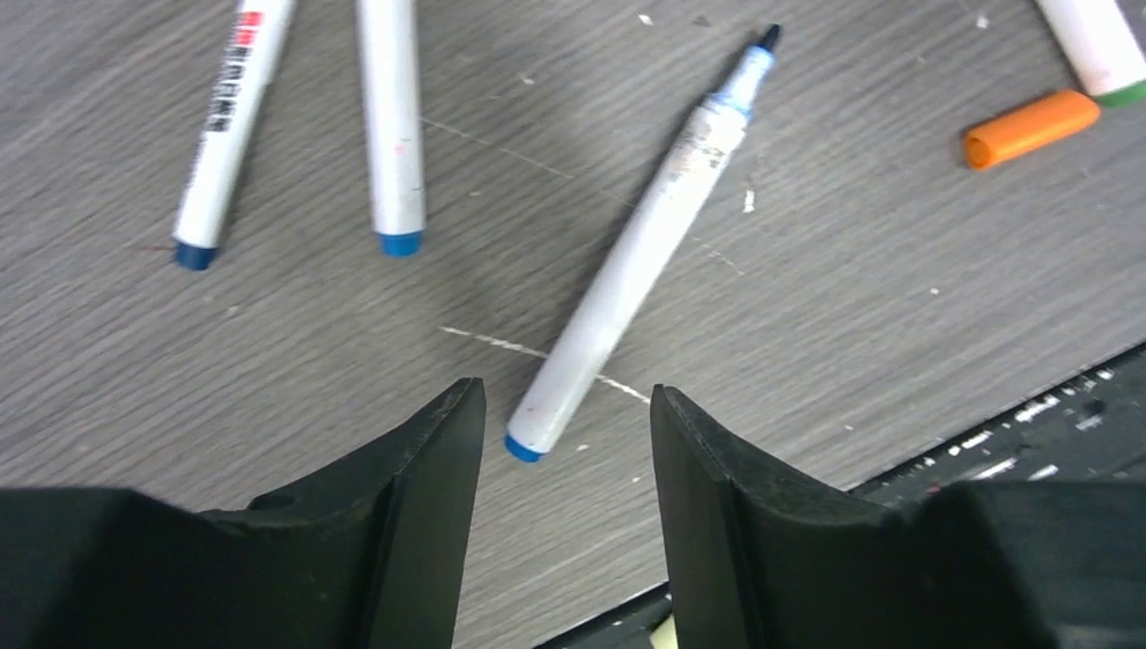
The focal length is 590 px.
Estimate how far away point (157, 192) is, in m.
0.153
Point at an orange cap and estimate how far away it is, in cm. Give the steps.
Position in the image: (1052, 118)
Opposite edges: (1021, 106), (1038, 148)
Size in pixels = √((1038 - 1021)² + (148 - 106)²) = 45 px
Real size ≈ 1.3 cm
Distance from the camera = focal length × real size / size in pixels = 590 × 1.3 / 45 = 17.0 cm
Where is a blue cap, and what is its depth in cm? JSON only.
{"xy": [399, 244], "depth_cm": 15.5}
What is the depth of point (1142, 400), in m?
0.210
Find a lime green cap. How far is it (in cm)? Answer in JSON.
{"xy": [1104, 100], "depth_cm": 16.6}
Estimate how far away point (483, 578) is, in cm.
20.7
